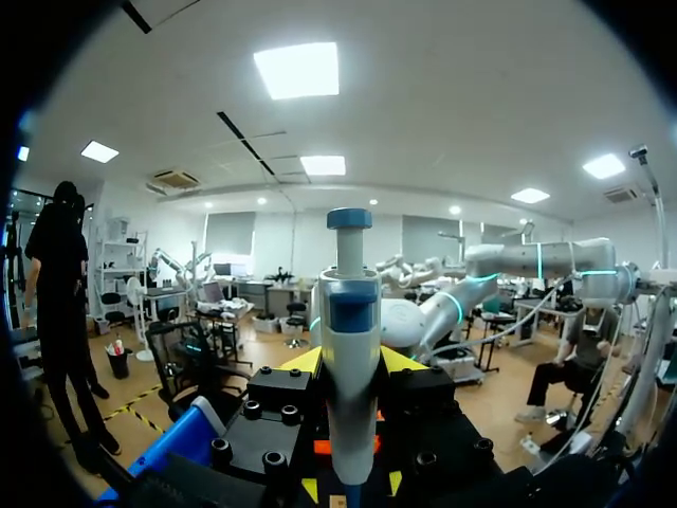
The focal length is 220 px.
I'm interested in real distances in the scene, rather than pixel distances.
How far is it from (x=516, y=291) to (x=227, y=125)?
581.4 cm

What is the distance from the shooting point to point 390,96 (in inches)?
59.18

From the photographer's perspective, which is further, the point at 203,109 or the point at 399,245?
the point at 399,245

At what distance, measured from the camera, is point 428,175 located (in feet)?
10.348

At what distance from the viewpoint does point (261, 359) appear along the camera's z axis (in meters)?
2.495

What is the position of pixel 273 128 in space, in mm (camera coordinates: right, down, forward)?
(-806, -1452, 1977)

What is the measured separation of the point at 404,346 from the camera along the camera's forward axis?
0.358 m

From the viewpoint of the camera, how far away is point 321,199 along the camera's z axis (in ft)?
14.420

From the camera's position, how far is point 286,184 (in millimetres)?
3674

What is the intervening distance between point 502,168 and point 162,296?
492.8 cm

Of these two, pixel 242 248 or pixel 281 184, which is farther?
pixel 242 248

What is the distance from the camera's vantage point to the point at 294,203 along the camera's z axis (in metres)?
4.692

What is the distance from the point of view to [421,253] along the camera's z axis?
534.5 centimetres

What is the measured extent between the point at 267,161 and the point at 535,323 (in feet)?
16.604

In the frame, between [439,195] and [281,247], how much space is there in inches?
141.87

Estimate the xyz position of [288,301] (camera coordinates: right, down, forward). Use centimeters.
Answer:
(-110.5, 65.8, 394.7)

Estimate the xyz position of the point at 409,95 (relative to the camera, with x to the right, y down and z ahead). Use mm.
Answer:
(513, -1431, 1454)

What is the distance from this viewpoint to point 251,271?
5038 mm

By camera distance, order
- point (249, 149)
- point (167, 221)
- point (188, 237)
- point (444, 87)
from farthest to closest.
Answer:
point (188, 237), point (167, 221), point (249, 149), point (444, 87)

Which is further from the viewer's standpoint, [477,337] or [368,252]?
[368,252]

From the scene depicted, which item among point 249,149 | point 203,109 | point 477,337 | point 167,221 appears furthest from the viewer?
point 167,221

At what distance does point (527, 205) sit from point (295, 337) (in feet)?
18.068

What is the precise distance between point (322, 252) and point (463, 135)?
387.9cm
